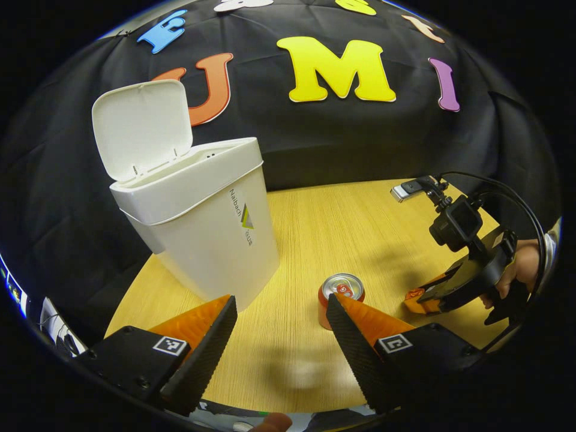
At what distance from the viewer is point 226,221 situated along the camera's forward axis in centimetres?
21.9

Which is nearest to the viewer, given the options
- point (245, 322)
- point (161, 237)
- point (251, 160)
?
point (161, 237)

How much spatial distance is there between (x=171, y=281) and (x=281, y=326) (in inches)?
10.84

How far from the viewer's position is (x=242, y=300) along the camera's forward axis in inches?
10.86

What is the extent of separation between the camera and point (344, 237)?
0.42 metres

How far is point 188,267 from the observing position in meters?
0.20

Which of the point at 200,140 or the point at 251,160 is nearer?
the point at 251,160

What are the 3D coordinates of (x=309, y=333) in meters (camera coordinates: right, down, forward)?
(0.034, 0.203, 0.240)

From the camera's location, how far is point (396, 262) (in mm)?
333

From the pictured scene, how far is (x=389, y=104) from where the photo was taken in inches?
17.04

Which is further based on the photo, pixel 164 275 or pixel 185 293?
pixel 164 275

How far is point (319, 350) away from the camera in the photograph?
0.693 feet

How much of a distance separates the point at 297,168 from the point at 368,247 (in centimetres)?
36.1

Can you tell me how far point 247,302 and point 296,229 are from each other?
24.7 centimetres

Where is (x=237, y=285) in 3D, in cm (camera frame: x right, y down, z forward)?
(-7.5, 11.7, 25.9)

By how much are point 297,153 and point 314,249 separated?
33.3cm

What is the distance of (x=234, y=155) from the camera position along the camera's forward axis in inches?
8.03
